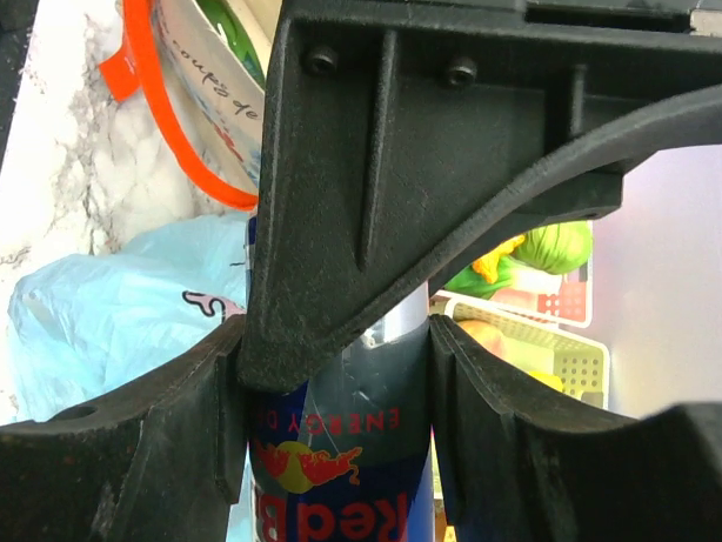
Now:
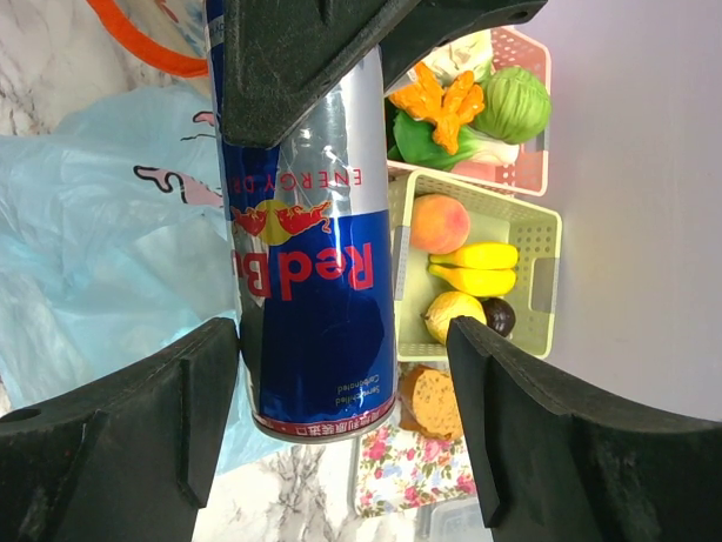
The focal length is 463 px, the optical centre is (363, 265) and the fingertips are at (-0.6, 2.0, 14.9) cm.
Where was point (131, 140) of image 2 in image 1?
[187, 261]
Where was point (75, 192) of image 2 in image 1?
[128, 312]
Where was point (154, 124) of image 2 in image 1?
[209, 248]
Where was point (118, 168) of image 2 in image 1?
[169, 293]
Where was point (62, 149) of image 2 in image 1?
[124, 273]
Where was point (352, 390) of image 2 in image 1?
out of view
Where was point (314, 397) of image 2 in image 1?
out of view
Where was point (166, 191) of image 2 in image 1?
[208, 315]
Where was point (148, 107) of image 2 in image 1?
[206, 234]
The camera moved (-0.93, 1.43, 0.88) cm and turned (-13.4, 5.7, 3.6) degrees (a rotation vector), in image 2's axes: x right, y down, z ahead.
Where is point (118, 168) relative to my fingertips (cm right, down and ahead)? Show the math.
Same point in image 1: (169, 293)
Lens distortion: small
Corrected for the turn = (169, 293) rotated by (13.4, -5.7, -3.6) degrees = (109, 197)
Shift in y = 197 − 168 = 29 px
Pixels from centre = 197 − 265 = -68 px
Depth = (focal length × move down − pixels from centre × move ahead) ÷ shift = (463 × 1.43 − (-68) × 0.88) ÷ 29 = (662.09 − (-59.84)) ÷ 29 = 721.93 ÷ 29 = 24.9 cm
Right of the camera = (x − centre x) × depth ÷ focal length = (118 − 363) × 24.9 ÷ 463 = -13.2 cm
Down from the camera = (y − centre y) × depth ÷ focal length = (168 − 265) × 24.9 ÷ 463 = -5.2 cm
Offset = (right, down, depth) − fingertips = (-13.2, -5.2, 24.9) − (-0.6, 2.0, 14.9) = (-12.6, -7.2, 10.0) cm
Would the fingertips close on that exact spot? no
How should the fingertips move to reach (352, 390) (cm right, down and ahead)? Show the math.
Same point in image 1: out of view, so can't triangulate
Estimated depth ≈ 13.5 cm
Right of the camera = (x − centre x) × depth ÷ focal length = (352 − 363) × 13.5 ÷ 463 = -0.3 cm
Down from the camera = (y − centre y) × depth ÷ focal length = (390 − 265) × 13.5 ÷ 463 = 3.6 cm
Offset = (right, down, depth) − fingertips = (-0.3, 3.6, 13.5) − (-0.6, 2.0, 14.9) = (0.3, 1.6, -1.4) cm
Would the fingertips close on that exact spot? yes
